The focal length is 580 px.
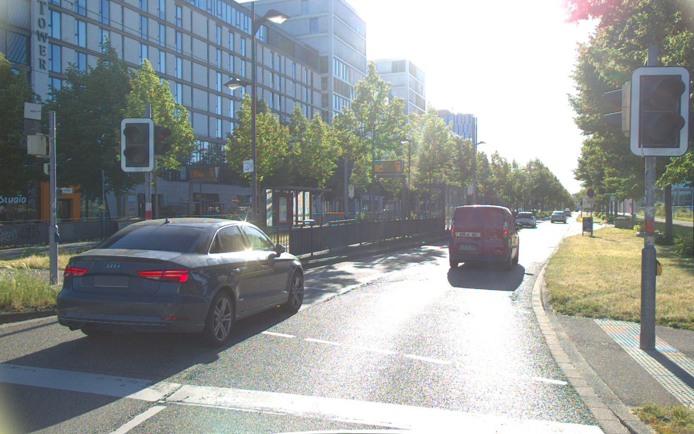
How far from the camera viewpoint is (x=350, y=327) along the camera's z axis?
25.8 ft

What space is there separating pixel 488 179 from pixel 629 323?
4517 centimetres

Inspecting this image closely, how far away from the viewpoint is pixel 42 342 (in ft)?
21.4

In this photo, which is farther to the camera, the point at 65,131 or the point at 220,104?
the point at 220,104

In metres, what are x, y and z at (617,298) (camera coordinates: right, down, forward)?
(4.59, 1.40, 10.10)

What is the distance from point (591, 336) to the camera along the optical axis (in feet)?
25.0

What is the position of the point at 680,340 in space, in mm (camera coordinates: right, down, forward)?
(4180, 1544, 7454)

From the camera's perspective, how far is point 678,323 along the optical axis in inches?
330

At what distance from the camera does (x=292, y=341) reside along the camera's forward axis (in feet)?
23.0

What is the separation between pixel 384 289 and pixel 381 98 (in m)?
13.5

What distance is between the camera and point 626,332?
25.9 feet

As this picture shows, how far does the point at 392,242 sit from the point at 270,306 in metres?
16.9

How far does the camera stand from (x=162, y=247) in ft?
19.9

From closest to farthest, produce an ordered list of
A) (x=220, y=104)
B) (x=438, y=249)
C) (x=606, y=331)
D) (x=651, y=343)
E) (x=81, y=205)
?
1. (x=651, y=343)
2. (x=606, y=331)
3. (x=438, y=249)
4. (x=81, y=205)
5. (x=220, y=104)

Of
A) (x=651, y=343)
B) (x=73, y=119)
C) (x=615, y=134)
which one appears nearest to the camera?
(x=651, y=343)

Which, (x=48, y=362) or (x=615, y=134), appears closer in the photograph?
(x=48, y=362)

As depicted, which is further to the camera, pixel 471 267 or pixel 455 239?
pixel 471 267

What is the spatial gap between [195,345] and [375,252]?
15.3 metres

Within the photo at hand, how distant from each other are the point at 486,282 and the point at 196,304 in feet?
29.2

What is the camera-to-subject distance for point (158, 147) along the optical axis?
11171 millimetres

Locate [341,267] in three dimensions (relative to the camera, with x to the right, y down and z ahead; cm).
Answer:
(-31, 144, 1622)

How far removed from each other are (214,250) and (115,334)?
1668mm

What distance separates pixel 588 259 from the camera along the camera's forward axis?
18172mm
